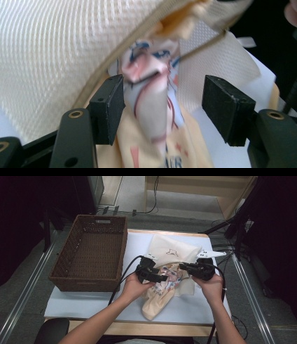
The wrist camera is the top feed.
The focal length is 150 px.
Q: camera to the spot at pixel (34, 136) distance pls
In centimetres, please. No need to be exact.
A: Approx. 13 cm
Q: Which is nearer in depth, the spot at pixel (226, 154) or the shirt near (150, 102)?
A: The shirt near (150, 102)
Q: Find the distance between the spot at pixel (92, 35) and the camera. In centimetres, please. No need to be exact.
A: Approx. 11 cm
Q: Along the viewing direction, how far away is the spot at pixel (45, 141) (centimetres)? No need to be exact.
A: Approx. 6 cm
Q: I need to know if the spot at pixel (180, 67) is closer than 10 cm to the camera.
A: No
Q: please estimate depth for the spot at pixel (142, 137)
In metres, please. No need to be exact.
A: Approx. 0.10 m
